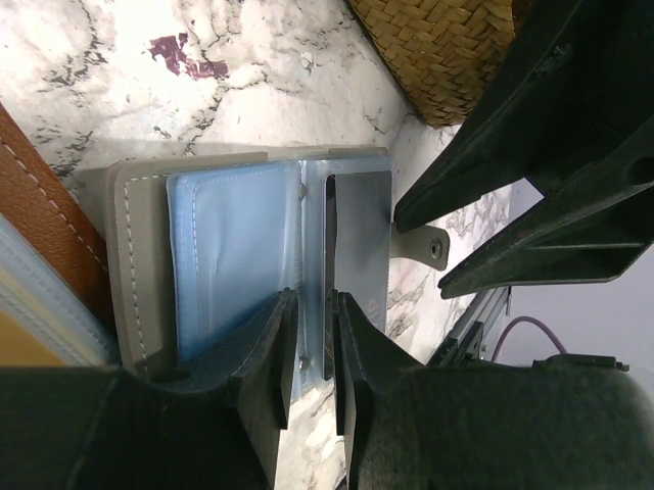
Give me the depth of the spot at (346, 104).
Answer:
17.8 centimetres
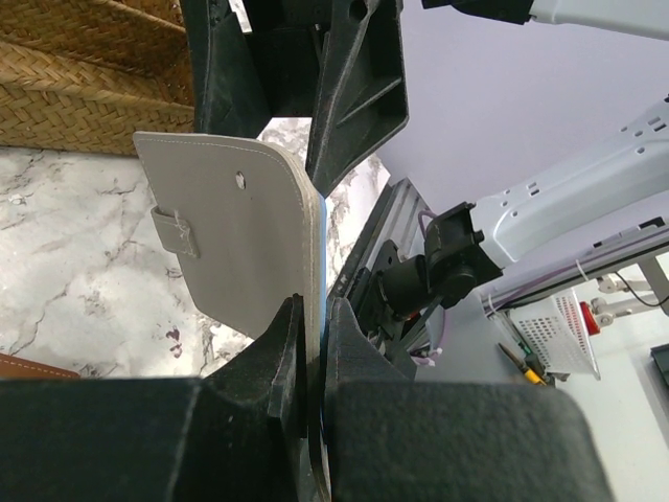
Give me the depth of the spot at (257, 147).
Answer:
13.3 centimetres
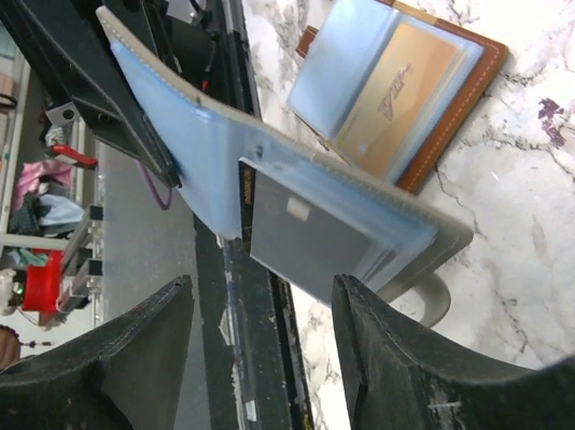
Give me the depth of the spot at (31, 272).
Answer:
98.1 centimetres
